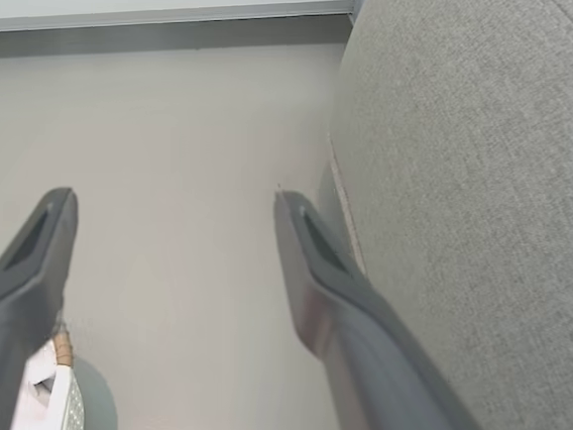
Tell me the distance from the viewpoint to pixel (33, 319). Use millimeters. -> approximately 79 millimeters
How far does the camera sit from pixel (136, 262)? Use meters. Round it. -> approximately 0.50 meters
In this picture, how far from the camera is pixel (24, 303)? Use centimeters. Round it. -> approximately 8 centimeters
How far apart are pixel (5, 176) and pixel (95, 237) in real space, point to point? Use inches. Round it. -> approximately 6 inches
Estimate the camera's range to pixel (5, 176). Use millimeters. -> approximately 535 millimeters
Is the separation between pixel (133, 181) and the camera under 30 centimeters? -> no
